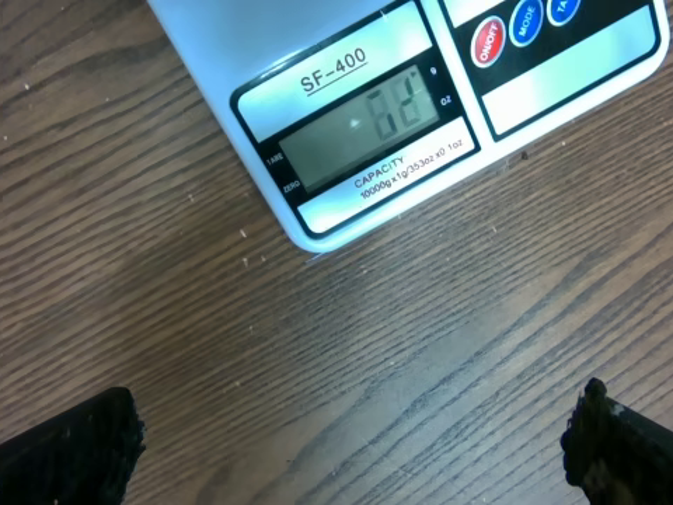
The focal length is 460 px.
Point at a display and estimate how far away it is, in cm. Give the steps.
Position in the image: (356, 131)
Edge pixels: (293, 166), (428, 91)
Apparent span = √((428 - 293)² + (166 - 91)²) = 154 px
Real span ≈ 5.1 cm
Distance = focal length × real span / apparent span = 460 × 5.1 / 154 = 15.2 cm
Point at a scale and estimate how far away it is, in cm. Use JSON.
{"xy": [376, 96], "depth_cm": 14.8}
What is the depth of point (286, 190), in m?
0.15
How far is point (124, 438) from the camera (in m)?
0.09
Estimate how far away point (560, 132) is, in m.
0.18
